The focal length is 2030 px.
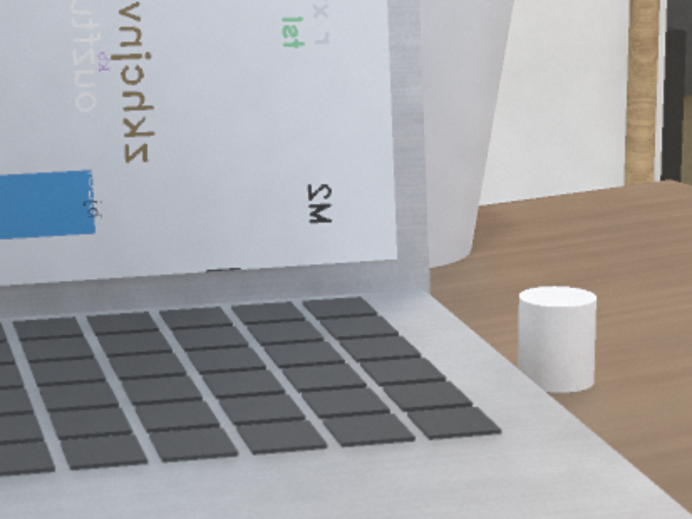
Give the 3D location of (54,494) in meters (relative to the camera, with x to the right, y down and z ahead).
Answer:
(-0.057, 0.046, 0.397)

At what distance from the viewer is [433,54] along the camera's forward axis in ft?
1.938

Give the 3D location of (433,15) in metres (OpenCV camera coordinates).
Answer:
(0.025, -0.070, 0.586)

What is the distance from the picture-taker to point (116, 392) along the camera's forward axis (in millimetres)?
460

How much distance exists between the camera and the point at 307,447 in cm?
42.3

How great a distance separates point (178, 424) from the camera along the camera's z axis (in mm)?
436

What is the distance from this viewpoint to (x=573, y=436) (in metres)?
0.433

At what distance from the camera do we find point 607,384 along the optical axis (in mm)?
507

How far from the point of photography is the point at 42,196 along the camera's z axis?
52.0cm

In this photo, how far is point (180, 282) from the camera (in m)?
0.531

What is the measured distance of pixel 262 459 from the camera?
0.417 meters
